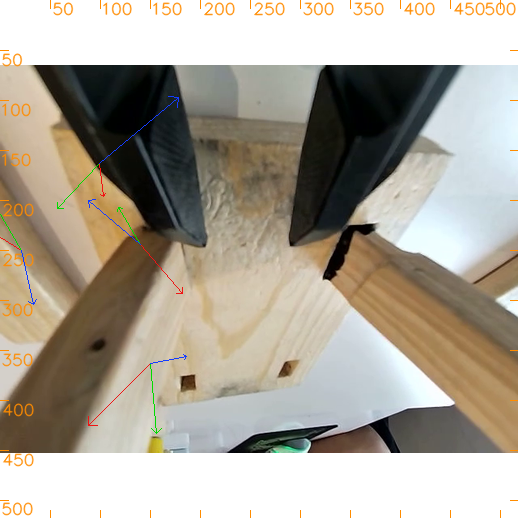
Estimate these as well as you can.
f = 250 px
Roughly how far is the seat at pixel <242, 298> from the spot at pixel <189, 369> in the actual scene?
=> 8.8 cm
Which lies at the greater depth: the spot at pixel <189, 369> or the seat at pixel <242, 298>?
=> the spot at pixel <189, 369>
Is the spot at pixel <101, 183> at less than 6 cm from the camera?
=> no
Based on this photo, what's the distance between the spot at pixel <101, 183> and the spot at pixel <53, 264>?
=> 7.4 cm
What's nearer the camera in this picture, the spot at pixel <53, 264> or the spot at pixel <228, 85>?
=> the spot at pixel <228, 85>
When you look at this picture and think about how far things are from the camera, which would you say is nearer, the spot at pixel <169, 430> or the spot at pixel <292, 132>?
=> the spot at pixel <292, 132>
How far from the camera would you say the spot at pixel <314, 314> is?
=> 16.9 cm
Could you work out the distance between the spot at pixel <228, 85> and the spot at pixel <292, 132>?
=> 2.9 cm
